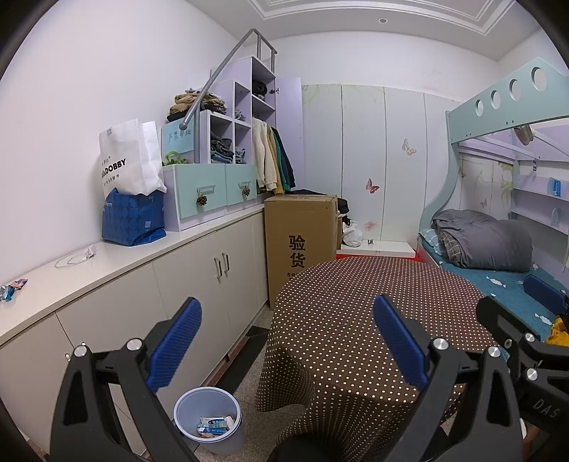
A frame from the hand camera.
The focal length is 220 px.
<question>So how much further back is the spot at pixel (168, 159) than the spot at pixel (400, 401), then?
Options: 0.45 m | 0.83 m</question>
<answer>0.83 m</answer>
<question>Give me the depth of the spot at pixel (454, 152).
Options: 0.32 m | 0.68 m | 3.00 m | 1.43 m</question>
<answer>1.43 m</answer>
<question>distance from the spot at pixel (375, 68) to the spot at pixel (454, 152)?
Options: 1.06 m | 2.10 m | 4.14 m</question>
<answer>1.06 m</answer>
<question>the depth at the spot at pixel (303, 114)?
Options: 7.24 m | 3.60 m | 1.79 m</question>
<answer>1.79 m</answer>
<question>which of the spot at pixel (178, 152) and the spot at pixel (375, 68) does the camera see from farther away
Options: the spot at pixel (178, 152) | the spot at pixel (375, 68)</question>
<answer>the spot at pixel (375, 68)</answer>
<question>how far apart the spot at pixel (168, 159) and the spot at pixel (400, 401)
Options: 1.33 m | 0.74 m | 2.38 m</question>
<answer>1.33 m</answer>
